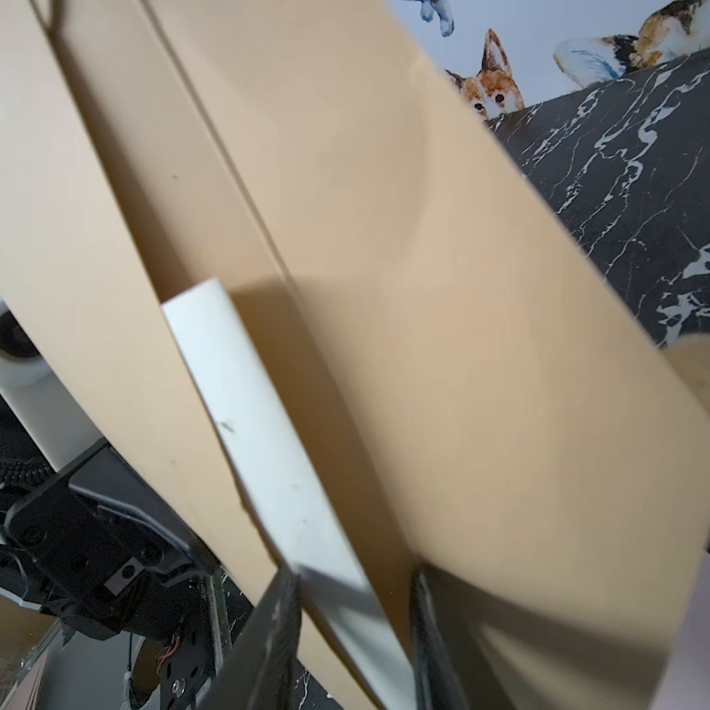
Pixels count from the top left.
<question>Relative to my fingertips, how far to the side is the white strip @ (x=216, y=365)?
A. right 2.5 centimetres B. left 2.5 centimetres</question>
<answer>B</answer>
